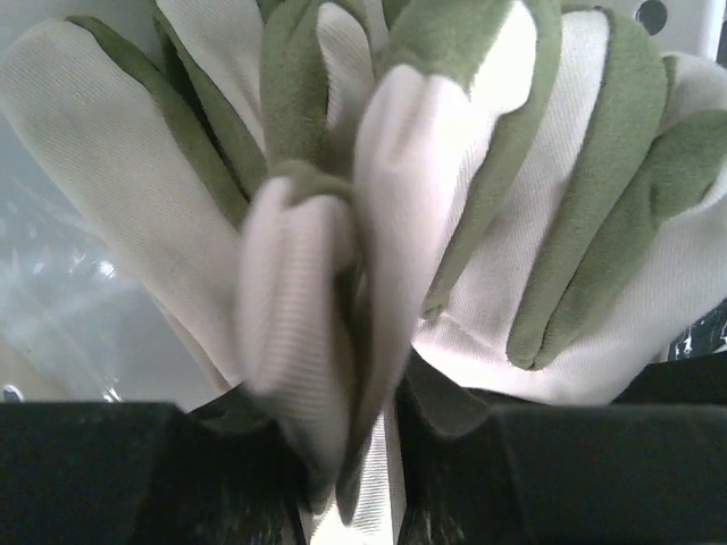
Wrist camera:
Input: How do point column 68, row 348 and point column 278, row 391 compare, which is closer to the camera?
Output: point column 278, row 391
Input: Need depth of point column 190, row 407 from the camera. Use inches.
Output: 7.0
Input: I'd like the distance from the camera to point column 27, row 252. Use inches.
Output: 5.3
Input: How far does the camera sit from point column 533, row 91 in inches?
Output: 3.5
